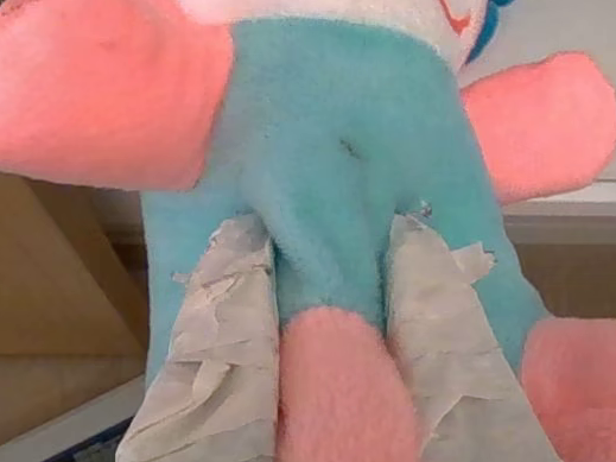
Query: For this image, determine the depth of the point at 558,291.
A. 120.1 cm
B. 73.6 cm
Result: B.
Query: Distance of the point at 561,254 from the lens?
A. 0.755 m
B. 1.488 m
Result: A.
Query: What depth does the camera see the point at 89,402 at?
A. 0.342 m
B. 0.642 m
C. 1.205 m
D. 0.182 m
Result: B.
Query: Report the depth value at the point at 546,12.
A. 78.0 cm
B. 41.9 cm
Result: A.
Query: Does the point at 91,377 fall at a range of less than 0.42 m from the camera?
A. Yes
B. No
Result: B.
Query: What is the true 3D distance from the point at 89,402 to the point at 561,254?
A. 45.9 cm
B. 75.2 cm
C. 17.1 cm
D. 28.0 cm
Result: A.
